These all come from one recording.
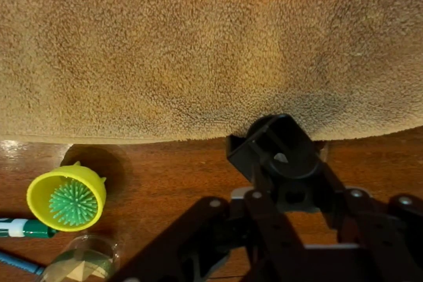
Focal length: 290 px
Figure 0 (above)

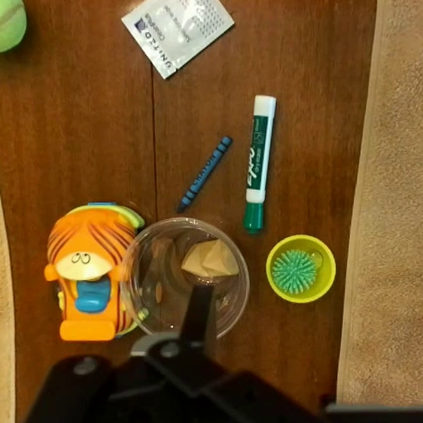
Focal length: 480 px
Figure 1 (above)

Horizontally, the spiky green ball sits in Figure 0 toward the left.
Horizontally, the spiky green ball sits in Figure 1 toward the right.
